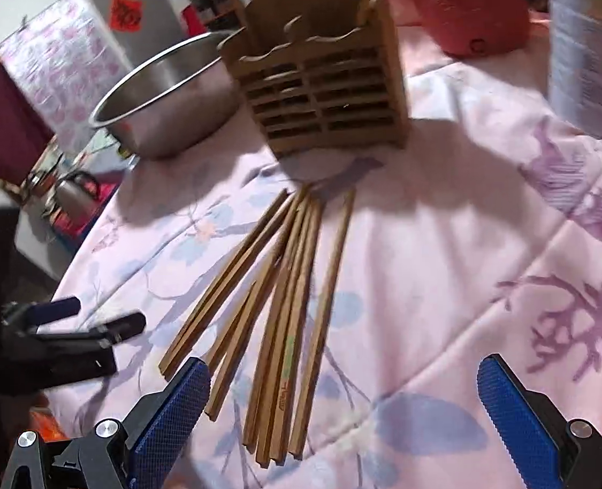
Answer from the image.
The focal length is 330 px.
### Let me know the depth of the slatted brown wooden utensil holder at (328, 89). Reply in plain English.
Roughly 26.0 cm.

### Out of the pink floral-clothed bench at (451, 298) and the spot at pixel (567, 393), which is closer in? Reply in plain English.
Pretty sure it's the spot at pixel (567, 393).

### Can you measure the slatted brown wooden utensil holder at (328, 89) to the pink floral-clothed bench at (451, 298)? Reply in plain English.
Just about 19.5 cm.

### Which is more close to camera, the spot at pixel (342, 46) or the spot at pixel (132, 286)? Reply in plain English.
The spot at pixel (342, 46), I think.

